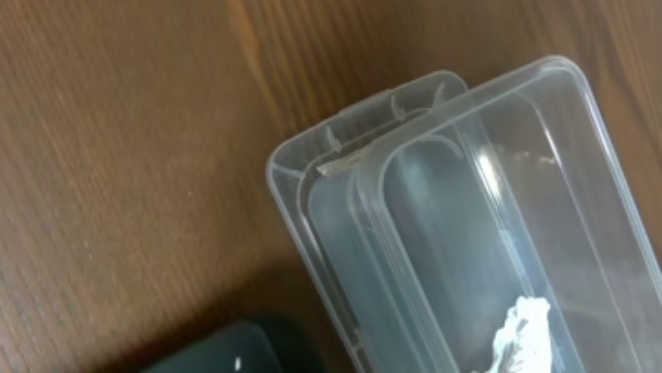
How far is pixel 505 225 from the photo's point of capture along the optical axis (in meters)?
0.374

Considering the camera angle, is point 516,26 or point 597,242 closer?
point 597,242

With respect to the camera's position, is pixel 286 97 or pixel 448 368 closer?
pixel 448 368

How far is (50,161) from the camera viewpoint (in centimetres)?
28.4

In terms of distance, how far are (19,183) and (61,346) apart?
76 millimetres

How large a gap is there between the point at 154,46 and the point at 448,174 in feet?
0.595

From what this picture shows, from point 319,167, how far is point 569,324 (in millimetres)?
195

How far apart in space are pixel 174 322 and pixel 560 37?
32.4 centimetres

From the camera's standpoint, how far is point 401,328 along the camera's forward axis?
0.879ft

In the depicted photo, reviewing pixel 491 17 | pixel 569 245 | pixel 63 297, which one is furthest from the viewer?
pixel 491 17

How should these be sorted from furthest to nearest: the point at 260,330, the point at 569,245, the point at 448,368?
the point at 569,245
the point at 260,330
the point at 448,368

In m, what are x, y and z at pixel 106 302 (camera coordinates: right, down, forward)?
(-0.105, 0.055, 0.289)

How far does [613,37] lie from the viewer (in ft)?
1.458

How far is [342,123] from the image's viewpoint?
0.342 meters

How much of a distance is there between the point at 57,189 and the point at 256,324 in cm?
11.5

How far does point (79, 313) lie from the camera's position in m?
0.283

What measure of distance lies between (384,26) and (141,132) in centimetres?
15.7

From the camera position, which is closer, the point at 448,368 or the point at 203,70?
the point at 448,368

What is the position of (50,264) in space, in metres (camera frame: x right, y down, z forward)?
(-0.127, 0.036, 0.280)

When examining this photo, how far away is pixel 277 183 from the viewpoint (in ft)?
1.064

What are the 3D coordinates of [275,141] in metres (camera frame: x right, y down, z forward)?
(-0.030, -0.024, 0.329)

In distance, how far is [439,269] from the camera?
0.357 m

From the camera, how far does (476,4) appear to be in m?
0.392
